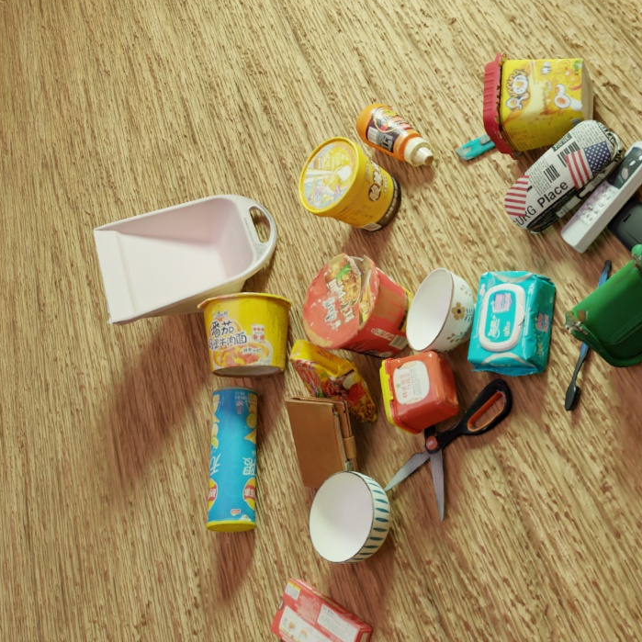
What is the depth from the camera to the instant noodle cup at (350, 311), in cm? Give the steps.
Edge pixels: (303, 304), (409, 304)
Real size across the view: about 14.7 cm
Size in pixels = 409 - 303 = 106 px
Focal length: about 840 px
Distance from the camera = focal length * real size / size in pixels = 840 * 14.7 / 106 = 116.5 cm
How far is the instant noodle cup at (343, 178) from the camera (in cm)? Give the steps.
Edge pixels: (300, 171), (400, 202)
Real size across the view: about 15.4 cm
Size in pixels = sqrt((400 - 300)^2 + (202 - 171)^2) = 105 px
Distance from the camera = focal length * real size / size in pixels = 840 * 15.4 / 105 = 123.2 cm
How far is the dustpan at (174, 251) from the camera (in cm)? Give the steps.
Edge pixels: (101, 279), (277, 233)
Real size across the view: about 30.2 cm
Size in pixels = sqrt((277 - 101)^2 + (279 - 233)^2) = 182 px
Distance from the camera = focal length * real size / size in pixels = 840 * 30.2 / 182 = 139.4 cm
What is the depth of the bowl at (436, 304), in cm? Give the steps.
Edge pixels: (440, 267), (440, 351)
Real size across the view: about 10.9 cm
Size in pixels = 351 - 267 = 84 px
Distance from the camera = focal length * real size / size in pixels = 840 * 10.9 / 84 = 109.0 cm
